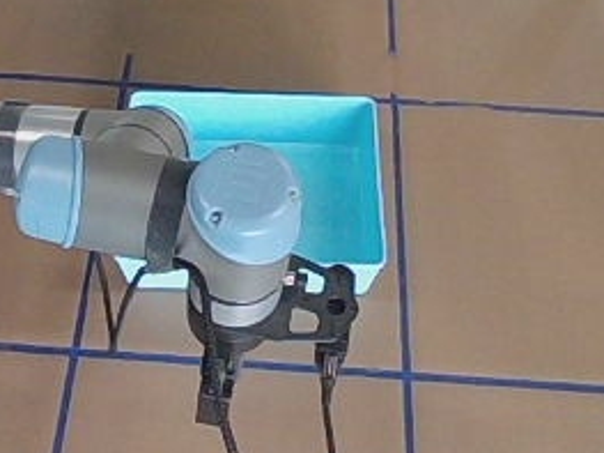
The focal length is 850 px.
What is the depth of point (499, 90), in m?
1.253
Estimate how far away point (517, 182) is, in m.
1.159
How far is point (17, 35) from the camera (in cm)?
131.0
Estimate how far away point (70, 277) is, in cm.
107.7
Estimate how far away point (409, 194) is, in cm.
114.8
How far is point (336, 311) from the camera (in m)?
0.670
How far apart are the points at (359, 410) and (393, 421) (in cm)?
4.1
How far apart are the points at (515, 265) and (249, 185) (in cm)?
66.1
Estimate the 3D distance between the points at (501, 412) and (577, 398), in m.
0.092
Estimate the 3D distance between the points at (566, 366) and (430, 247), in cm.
21.1
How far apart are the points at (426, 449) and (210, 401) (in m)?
0.380
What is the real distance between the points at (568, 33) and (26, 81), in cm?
83.0
